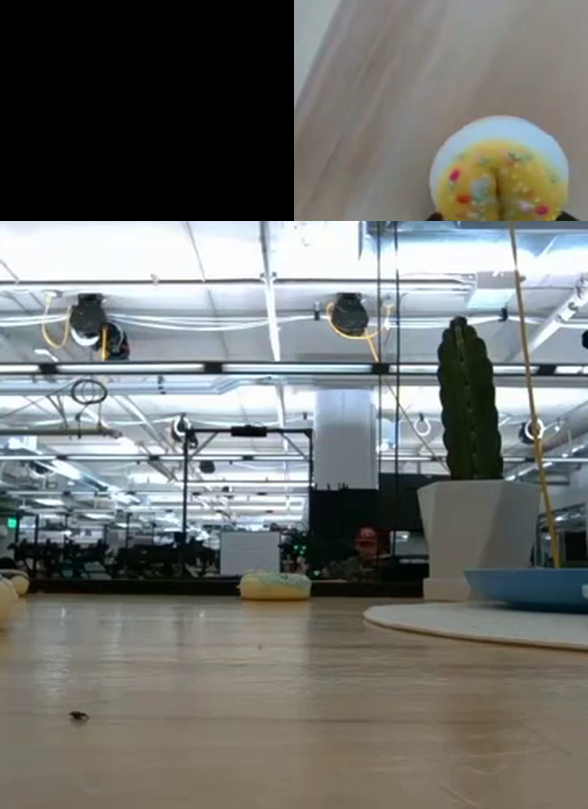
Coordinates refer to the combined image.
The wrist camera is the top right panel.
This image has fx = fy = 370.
Input: What's the range from the camera to point (380, 29) (millimeters)?
Output: 117
Input: Camera-to-yellow-iced donut at pixel (499, 206) range (millimeters)?
Output: 80
Input: Along the viewing direction, how far away is point (575, 59) (millimeters)?
Output: 127
Input: If I'm looking through this camera, how far away is point (393, 126) (millimeters)?
Output: 120
Input: Could you tell me how far apart point (420, 46) and the yellow-iced donut at pixel (499, 206) really are (millimeters)?
Output: 61
Input: Tell me if point (420, 46) is beyond 190 mm from the camera. Answer yes or no.
Output: no
